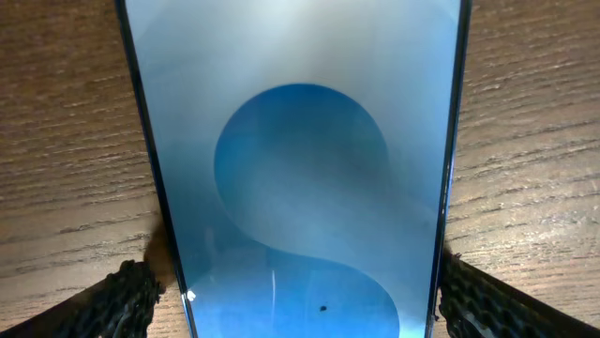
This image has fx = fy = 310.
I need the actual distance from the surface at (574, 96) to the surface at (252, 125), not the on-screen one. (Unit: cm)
8.5 centimeters.
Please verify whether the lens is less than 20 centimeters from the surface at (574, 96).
Yes.
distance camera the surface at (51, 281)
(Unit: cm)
9.9 centimeters.
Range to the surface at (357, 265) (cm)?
8.9 centimeters.
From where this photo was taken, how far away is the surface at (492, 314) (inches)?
2.8 inches.
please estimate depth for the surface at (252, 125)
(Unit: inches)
3.0 inches.
